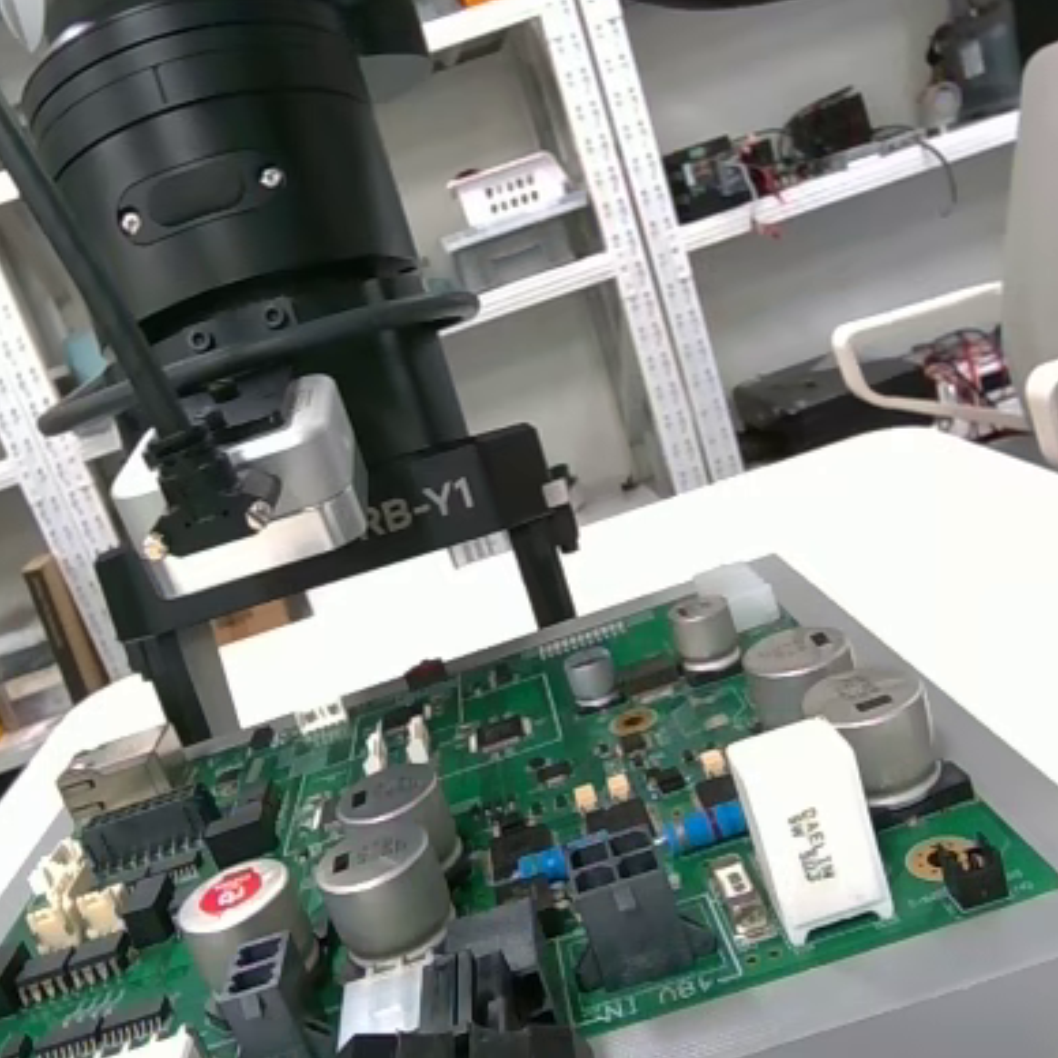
The white block seen at (x=805, y=805) width? Answer: The true width of the white block seen at (x=805, y=805) is 1.5cm.
what depth is the board seen at (x=306, y=781) at Answer: The distance from the camera to the board seen at (x=306, y=781) is 25.0cm.
What's the physical length of the white block seen at (x=805, y=805)? Answer: The true length of the white block seen at (x=805, y=805), not its pixel size, is 2.7cm.
